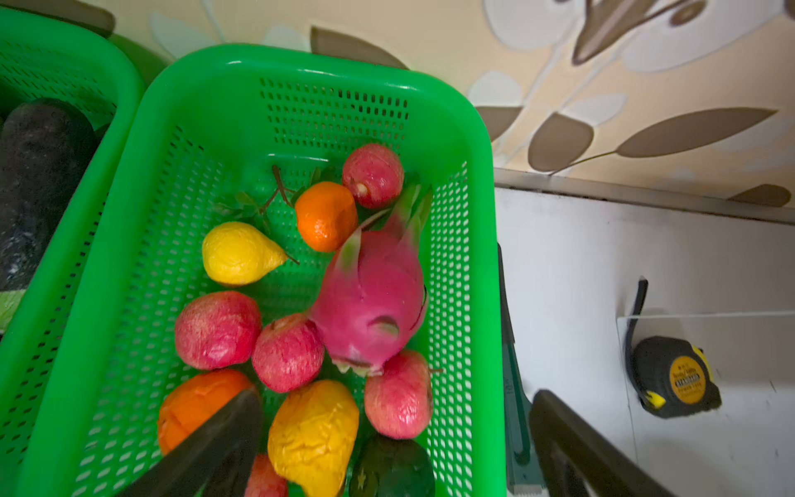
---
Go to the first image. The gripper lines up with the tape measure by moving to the right.
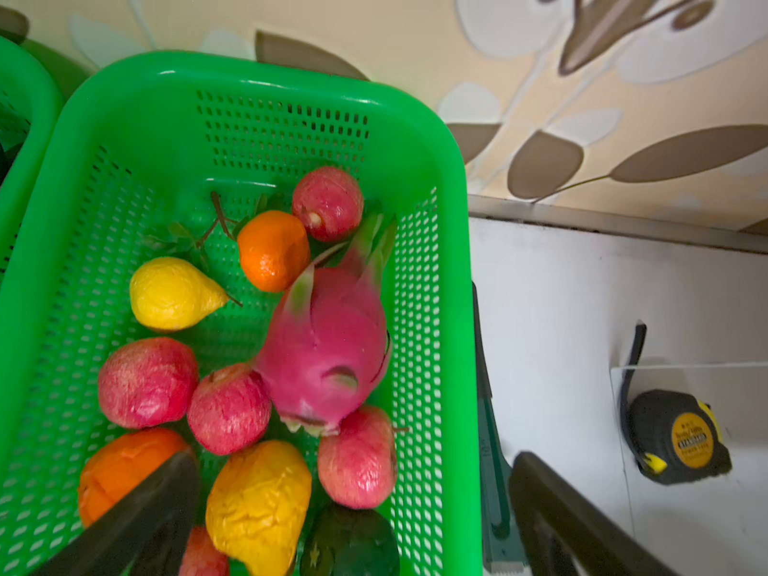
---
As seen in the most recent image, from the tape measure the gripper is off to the left.
